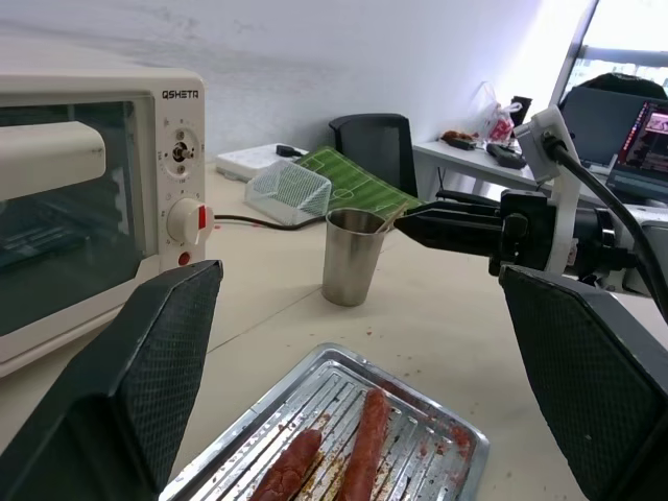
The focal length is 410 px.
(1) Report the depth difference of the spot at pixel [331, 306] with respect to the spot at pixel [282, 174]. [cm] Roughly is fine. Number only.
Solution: -26
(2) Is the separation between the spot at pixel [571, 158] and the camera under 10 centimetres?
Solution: no
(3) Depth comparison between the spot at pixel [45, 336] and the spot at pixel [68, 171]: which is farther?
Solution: spot at pixel [45, 336]
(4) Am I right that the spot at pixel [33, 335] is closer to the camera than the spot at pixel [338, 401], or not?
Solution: yes
